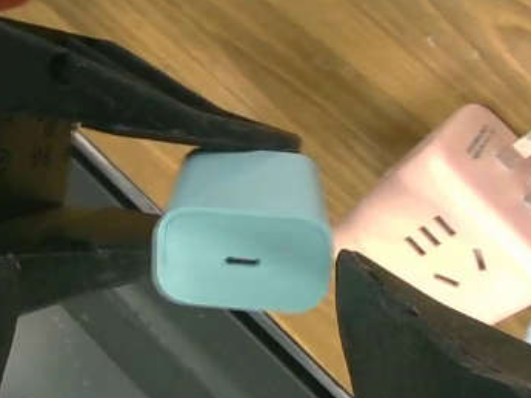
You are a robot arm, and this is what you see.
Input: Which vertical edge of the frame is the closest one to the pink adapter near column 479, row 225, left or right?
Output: right
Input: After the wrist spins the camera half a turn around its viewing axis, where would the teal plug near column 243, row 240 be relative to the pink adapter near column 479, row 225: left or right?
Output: right
